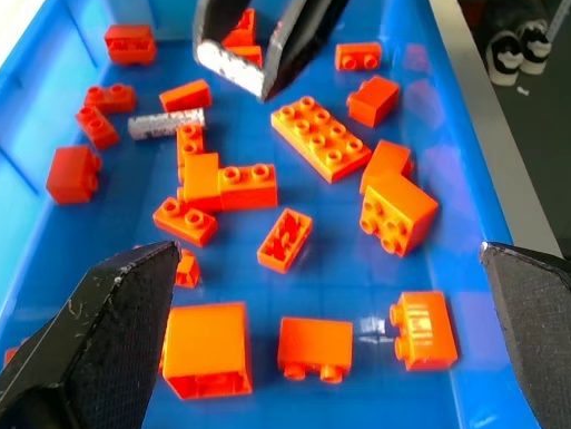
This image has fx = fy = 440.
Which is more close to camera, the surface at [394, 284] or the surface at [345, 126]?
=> surface at [394, 284]
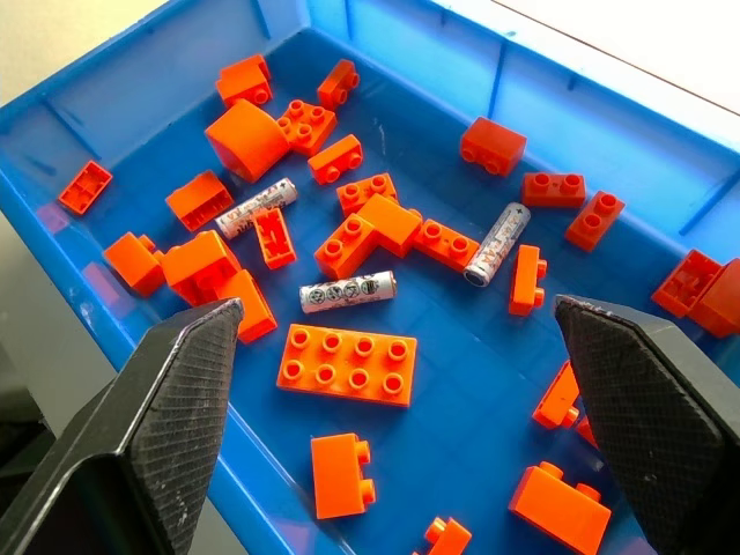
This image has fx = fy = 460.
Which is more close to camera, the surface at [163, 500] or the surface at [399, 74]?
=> surface at [163, 500]
